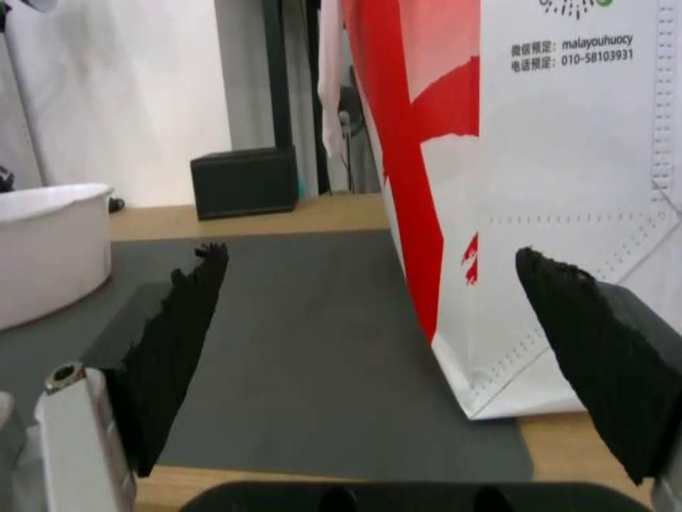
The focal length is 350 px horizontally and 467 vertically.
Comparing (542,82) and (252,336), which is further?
(252,336)

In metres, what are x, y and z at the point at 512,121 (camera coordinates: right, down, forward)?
(0.091, -0.053, 0.182)

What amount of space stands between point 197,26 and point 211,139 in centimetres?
18.8

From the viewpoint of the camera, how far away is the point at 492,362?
209mm

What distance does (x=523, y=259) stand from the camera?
114 millimetres

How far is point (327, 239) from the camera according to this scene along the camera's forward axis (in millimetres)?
555

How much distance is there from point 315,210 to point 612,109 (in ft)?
1.86

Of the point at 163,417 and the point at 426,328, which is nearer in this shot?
the point at 163,417

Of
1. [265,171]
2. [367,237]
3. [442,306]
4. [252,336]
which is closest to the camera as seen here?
[442,306]

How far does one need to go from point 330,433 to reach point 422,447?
59mm

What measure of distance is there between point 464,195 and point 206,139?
2.555 ft

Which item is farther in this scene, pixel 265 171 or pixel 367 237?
pixel 265 171

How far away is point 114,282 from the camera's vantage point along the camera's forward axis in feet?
1.55

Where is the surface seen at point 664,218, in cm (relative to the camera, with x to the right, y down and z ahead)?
(16.8, -1.4, 17.8)

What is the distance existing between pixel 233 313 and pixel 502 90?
0.30 m

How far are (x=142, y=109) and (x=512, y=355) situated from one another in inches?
36.64

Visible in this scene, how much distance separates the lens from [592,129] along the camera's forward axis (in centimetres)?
17.6

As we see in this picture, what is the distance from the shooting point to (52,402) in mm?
63

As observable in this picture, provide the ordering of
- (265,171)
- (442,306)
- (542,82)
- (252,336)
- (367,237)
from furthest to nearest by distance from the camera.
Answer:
(265,171)
(367,237)
(252,336)
(442,306)
(542,82)

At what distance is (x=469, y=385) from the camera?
216 mm

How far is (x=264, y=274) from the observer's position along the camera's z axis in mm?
455

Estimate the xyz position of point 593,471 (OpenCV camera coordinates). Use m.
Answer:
(0.140, 0.090, 0.191)

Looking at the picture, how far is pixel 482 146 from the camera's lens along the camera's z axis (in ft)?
0.61
